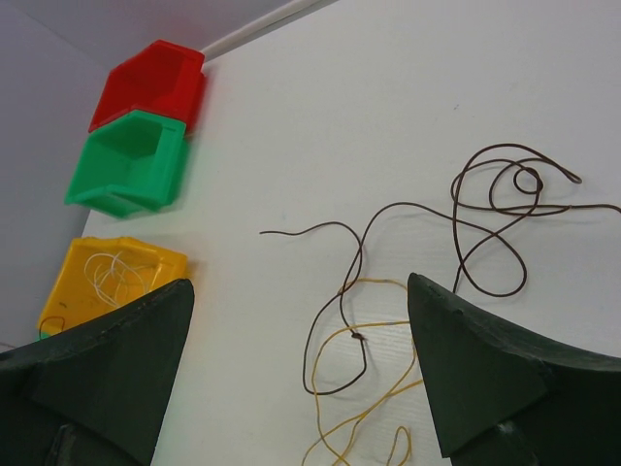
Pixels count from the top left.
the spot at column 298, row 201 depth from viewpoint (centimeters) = 38.6
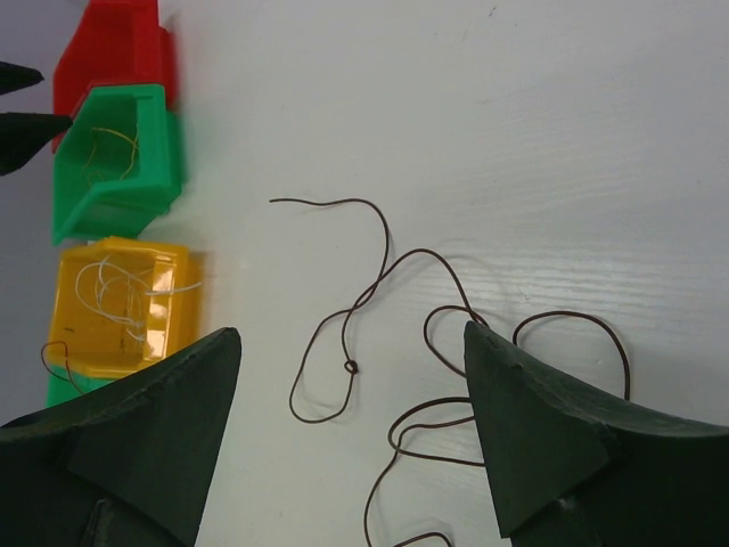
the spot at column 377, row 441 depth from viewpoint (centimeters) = 26.9
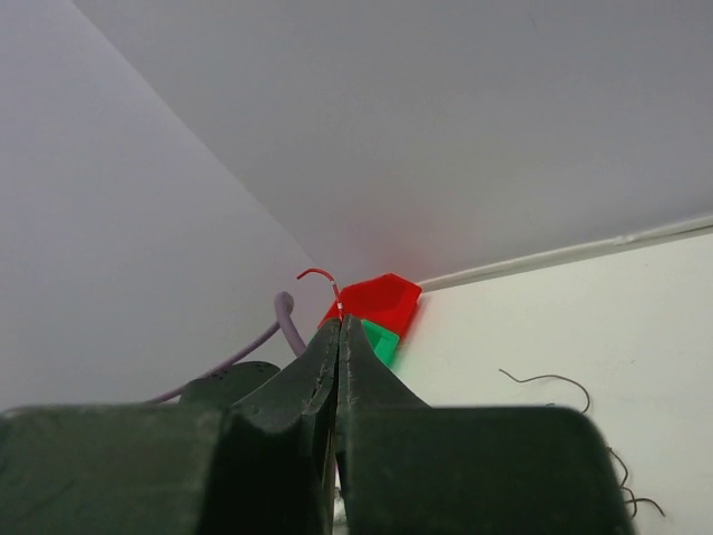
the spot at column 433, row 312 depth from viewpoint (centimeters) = 78.9
